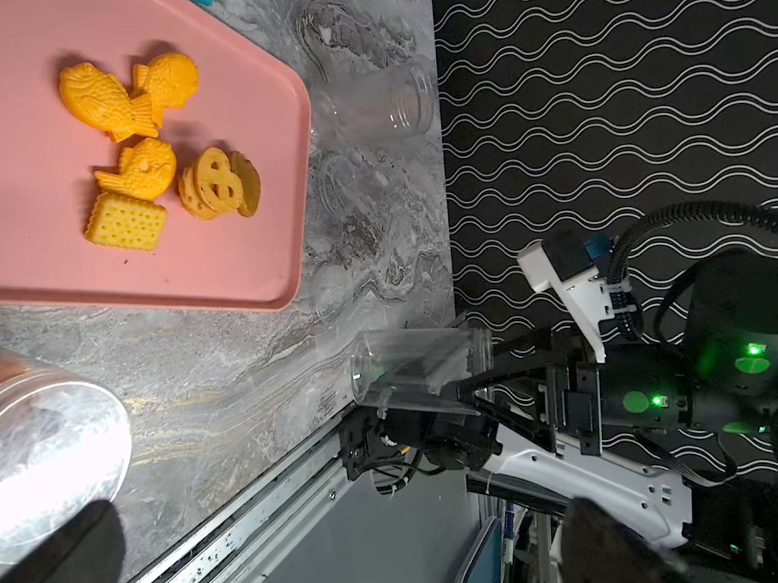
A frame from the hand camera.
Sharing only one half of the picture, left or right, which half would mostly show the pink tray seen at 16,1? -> Left
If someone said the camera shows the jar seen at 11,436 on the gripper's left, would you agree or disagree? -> Agree
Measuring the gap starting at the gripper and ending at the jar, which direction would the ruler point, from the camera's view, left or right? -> Left
